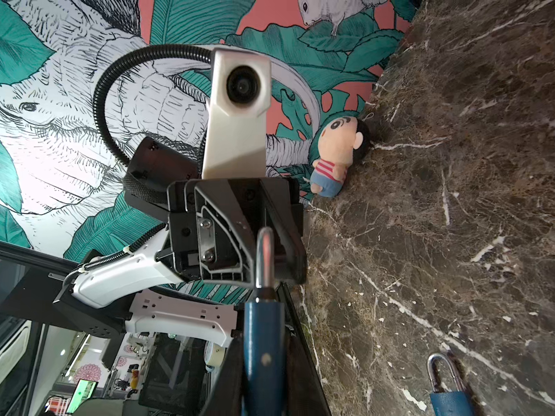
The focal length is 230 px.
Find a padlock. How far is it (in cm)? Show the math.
Pixel: (445, 400)
Edge pixels: (432, 390), (462, 382)
Apparent span = √((462 - 432)² + (390 - 382)²) = 31 px
Real span ≈ 3.2 cm
Depth = focal length · real span / apparent span = 230 · 3.2 / 31 = 23.7 cm
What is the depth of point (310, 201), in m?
0.674
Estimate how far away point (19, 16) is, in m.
0.471
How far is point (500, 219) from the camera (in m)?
0.265
